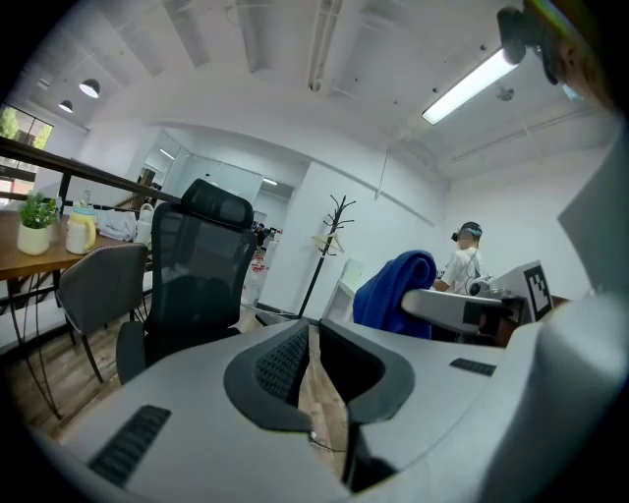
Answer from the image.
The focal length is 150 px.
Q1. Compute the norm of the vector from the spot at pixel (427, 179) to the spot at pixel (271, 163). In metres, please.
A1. 3.45 m

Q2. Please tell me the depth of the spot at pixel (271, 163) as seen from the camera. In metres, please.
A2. 3.41 m

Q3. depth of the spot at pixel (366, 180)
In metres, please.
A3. 1.93 m

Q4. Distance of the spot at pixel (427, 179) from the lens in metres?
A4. 2.08 m

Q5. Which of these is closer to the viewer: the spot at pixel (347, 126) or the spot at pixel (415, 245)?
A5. The spot at pixel (347, 126)

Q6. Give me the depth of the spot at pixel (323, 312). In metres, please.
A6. 2.03 m

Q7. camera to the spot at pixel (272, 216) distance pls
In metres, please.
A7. 6.81 m

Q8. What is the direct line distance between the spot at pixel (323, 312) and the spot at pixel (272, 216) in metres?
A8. 5.75 m

